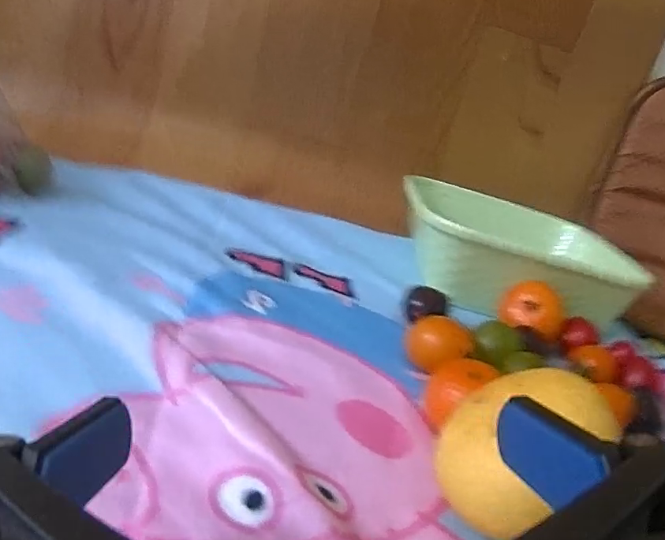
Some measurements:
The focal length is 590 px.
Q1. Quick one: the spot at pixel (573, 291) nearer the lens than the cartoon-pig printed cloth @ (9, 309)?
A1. No

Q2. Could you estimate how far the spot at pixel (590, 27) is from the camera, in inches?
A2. 17.9 in

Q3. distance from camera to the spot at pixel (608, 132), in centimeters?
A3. 51.1 cm

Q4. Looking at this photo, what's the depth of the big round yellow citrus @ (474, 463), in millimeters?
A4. 176 mm

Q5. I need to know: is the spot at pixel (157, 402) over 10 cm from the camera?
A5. Yes

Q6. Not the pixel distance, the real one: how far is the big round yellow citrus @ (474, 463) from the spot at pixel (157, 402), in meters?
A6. 0.118 m

